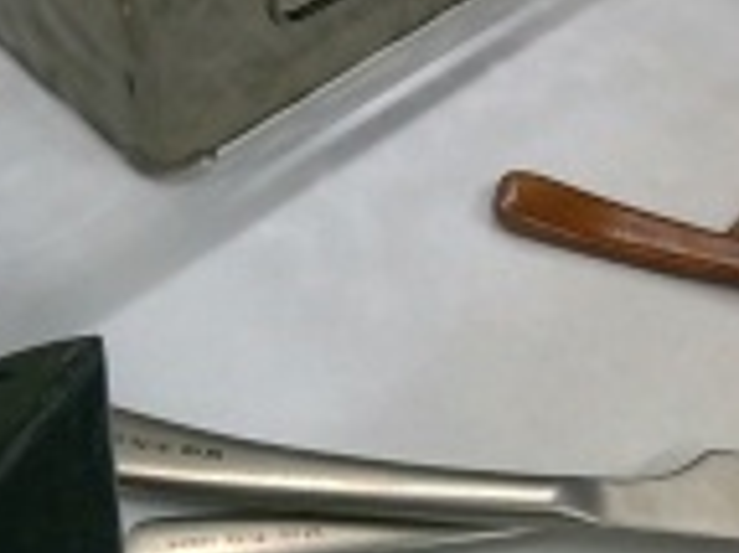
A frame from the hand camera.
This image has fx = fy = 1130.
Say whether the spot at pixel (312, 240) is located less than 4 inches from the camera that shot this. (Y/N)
N
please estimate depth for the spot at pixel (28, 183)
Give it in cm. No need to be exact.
27 centimeters from the camera.
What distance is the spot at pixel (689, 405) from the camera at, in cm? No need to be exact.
I'd estimate 25 centimeters.
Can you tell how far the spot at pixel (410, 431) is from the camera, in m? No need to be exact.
Maybe 0.24 meters.
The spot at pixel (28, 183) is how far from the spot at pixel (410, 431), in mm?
Roughly 108 millimeters in a straight line.
